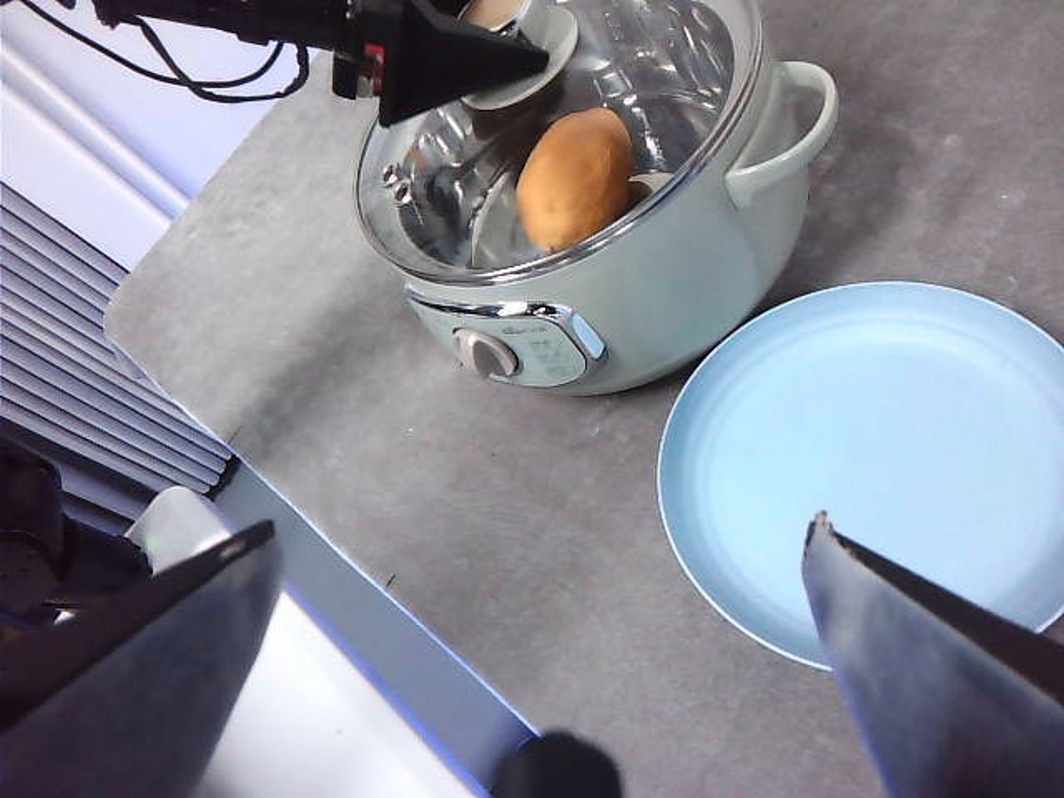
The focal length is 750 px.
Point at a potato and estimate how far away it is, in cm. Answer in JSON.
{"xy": [576, 178], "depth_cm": 42.4}
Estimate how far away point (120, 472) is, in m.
1.570
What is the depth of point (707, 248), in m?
0.369
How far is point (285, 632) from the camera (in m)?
0.500
